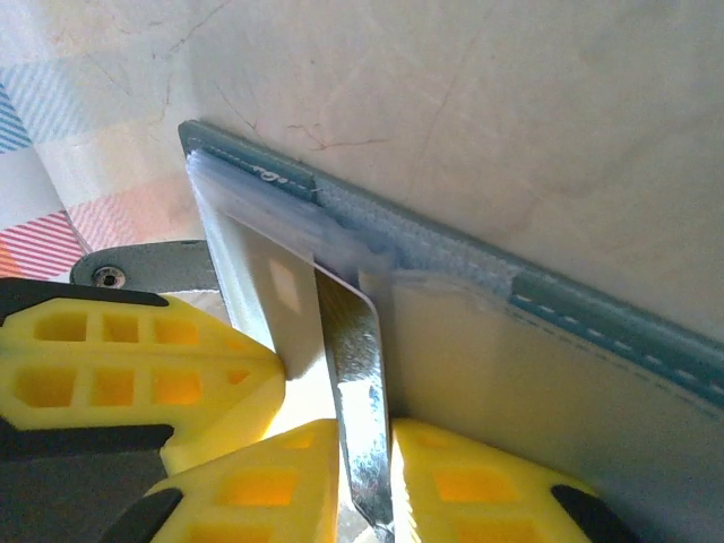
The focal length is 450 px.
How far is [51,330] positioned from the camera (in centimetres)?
10.1

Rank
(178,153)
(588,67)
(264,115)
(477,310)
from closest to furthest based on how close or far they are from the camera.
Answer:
1. (588,67)
2. (477,310)
3. (264,115)
4. (178,153)

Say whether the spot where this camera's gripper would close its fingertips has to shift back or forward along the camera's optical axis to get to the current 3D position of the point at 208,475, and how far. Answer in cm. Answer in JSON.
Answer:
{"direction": "back", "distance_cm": 2.6}

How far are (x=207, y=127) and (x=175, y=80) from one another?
0.061 ft

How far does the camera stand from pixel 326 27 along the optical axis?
0.217ft

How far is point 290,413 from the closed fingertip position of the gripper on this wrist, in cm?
4.2

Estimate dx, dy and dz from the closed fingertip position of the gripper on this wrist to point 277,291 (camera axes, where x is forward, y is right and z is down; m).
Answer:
(0.011, -0.020, -0.031)

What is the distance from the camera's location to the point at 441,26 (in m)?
0.052

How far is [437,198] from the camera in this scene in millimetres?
64

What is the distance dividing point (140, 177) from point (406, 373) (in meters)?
0.158

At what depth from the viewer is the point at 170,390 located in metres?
0.099

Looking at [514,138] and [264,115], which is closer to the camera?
[514,138]

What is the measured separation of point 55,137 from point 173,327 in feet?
0.983

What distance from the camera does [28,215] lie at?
0.557m

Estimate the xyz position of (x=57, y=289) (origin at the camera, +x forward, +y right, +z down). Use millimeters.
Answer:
(109, -74, 4)

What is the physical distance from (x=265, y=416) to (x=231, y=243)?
0.045 meters

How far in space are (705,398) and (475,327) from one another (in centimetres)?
2.8

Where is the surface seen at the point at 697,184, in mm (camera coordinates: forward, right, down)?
(39, 31, -8)

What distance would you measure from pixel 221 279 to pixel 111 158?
0.428 ft

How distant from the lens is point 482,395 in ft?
0.236

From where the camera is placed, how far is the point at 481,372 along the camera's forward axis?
0.070m

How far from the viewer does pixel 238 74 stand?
9.1cm

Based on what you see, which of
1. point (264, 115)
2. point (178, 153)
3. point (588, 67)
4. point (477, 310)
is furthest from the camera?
point (178, 153)

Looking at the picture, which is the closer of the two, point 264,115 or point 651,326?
point 651,326

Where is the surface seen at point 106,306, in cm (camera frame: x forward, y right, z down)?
(11.0, -6.2, 0.8)

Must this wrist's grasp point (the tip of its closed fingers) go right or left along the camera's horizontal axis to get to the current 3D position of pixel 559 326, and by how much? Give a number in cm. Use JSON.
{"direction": "right", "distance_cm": 2.4}
